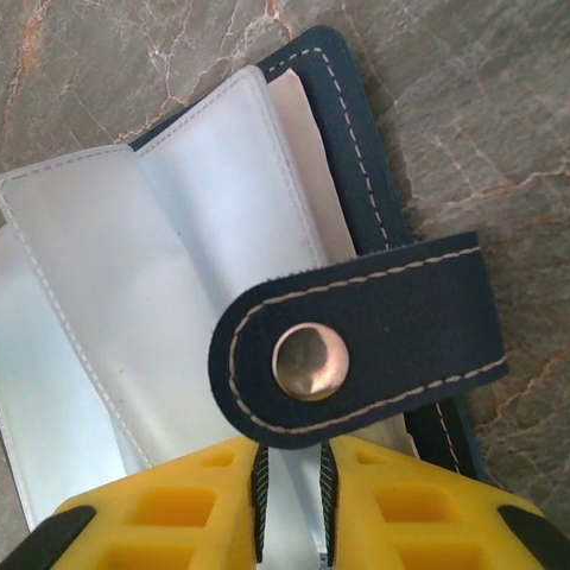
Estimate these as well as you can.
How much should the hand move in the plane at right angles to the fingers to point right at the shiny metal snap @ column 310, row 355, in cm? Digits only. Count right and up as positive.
0.2, 3.9

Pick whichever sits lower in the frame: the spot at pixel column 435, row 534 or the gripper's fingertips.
the spot at pixel column 435, row 534

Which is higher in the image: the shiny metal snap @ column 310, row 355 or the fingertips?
the shiny metal snap @ column 310, row 355

